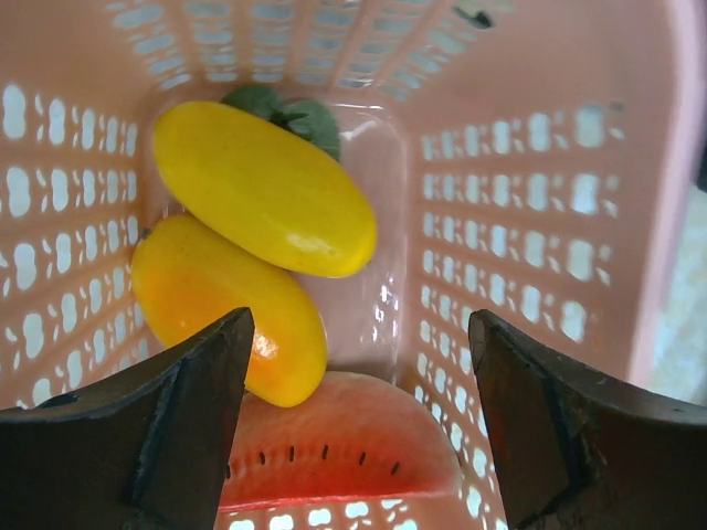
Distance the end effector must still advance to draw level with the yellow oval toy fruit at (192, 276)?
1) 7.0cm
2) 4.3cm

2) 4.3cm

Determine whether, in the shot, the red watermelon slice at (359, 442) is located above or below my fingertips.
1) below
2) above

1) below

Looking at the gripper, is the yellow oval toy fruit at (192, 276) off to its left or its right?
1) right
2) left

2) left

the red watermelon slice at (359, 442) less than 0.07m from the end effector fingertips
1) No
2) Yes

1) No

